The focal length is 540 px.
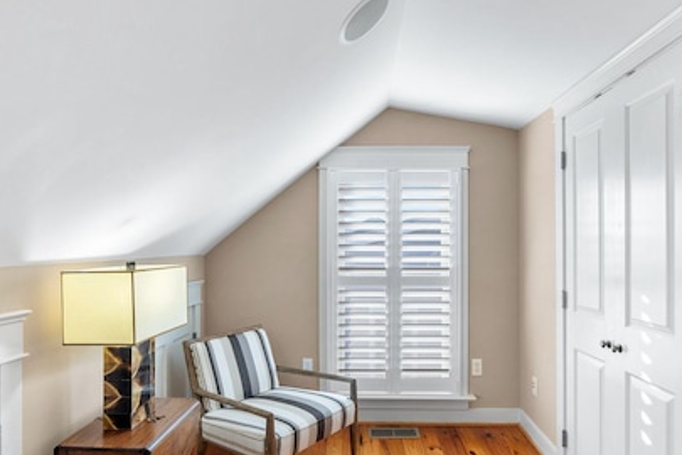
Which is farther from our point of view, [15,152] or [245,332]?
[245,332]

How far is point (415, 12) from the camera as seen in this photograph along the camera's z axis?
235 centimetres

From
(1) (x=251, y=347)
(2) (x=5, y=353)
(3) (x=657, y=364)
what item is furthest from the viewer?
(1) (x=251, y=347)

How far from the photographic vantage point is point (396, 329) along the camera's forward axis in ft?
12.6

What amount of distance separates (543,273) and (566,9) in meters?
1.72

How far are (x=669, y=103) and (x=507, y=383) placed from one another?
2.43 meters

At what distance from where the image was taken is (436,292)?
381cm

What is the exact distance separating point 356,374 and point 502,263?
133cm

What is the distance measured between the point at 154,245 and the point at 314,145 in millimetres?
1121

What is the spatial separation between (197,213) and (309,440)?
1.34 metres

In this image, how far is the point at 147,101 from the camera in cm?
152

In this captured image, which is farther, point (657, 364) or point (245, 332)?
point (245, 332)

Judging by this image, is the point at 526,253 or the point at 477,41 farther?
the point at 526,253

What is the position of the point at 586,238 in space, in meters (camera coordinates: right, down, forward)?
(1.24, 0.06, 2.65)

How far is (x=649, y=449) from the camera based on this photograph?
6.70 ft

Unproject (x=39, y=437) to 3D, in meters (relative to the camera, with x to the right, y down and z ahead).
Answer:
(-1.06, 0.75, 1.91)

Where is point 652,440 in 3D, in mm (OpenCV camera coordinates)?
(1228, 840, 2021)

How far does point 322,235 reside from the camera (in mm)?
3890

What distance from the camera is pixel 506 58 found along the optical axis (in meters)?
2.64

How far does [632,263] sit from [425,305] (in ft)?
5.80

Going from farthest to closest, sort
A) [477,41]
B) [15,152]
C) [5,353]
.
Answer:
[477,41] > [5,353] > [15,152]

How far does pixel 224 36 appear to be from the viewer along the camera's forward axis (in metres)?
1.54

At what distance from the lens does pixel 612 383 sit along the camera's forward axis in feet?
7.77
